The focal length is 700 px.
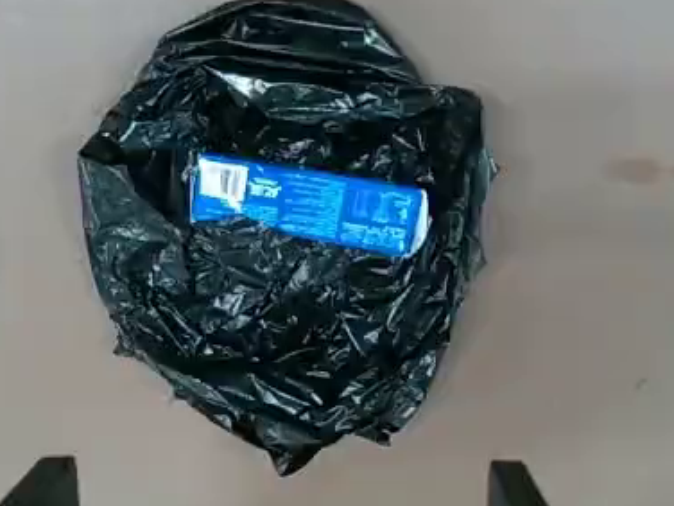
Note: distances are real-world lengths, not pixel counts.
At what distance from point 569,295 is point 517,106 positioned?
0.179m

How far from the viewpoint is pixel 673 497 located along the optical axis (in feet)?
2.312

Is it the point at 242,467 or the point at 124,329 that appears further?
the point at 242,467

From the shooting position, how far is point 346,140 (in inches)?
22.31

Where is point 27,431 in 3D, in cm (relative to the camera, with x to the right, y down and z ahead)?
(-29.6, 17.1, 65.9)

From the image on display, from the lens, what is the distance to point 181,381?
0.590m

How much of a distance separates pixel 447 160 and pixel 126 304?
0.299 metres

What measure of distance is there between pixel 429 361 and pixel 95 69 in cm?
36.3

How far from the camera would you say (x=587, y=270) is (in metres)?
0.625

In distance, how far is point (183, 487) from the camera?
0.683 meters

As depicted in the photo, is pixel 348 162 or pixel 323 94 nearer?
pixel 323 94

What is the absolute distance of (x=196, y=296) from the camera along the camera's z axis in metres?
0.618

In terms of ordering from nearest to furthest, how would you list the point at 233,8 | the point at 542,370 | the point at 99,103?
the point at 233,8 < the point at 99,103 < the point at 542,370

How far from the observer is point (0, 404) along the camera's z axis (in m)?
0.649

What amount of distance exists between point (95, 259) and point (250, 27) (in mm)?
230

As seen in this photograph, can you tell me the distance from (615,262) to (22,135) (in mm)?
524

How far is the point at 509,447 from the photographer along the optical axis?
68.0cm

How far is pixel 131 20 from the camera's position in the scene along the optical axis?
1.785 ft

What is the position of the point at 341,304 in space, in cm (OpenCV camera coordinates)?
(0.4, 4.5, 62.0)

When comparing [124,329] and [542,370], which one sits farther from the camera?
[542,370]

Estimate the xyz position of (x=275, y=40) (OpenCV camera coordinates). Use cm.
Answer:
(-4.7, -16.0, 52.0)

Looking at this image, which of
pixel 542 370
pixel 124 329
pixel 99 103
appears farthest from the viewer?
pixel 542 370

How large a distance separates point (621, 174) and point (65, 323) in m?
0.508
